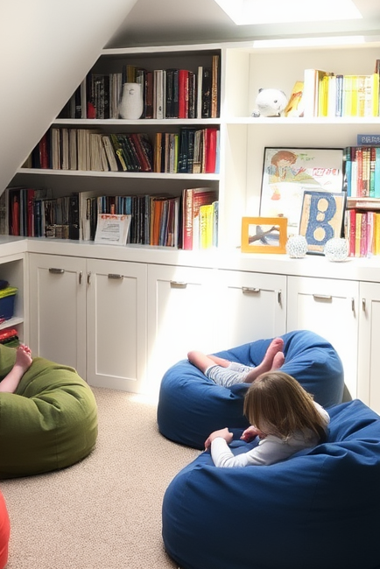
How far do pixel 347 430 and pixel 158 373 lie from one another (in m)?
1.97

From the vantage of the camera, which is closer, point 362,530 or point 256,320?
point 362,530

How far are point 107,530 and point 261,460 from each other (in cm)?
69

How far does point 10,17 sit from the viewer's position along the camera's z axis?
3.95 metres

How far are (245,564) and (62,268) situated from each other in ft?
8.41

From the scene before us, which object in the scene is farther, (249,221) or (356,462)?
(249,221)

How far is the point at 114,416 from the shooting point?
4.80 metres

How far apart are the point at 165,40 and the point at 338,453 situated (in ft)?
10.1

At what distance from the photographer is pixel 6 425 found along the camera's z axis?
383cm

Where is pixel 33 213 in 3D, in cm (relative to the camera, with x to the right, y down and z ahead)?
(-93, -42, 543)

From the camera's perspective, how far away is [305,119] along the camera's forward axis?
4727 millimetres

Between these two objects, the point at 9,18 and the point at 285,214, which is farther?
the point at 285,214

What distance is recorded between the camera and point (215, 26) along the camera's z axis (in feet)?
16.8

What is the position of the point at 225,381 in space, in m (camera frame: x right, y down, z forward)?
(0.16, 0.44, 4.33)

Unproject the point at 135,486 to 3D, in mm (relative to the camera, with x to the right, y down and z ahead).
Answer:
(-230, 832, 3896)

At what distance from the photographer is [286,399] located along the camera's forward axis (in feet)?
10.5

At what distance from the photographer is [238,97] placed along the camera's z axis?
199 inches

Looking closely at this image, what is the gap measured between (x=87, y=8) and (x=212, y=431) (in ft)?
7.08

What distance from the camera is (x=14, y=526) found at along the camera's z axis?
3.50 meters

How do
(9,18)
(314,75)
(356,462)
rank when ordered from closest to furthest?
(356,462) → (9,18) → (314,75)

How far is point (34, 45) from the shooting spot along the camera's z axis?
4.37 m

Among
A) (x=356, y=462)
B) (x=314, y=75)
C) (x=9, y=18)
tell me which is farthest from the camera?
(x=314, y=75)

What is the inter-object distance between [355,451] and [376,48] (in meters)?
2.57
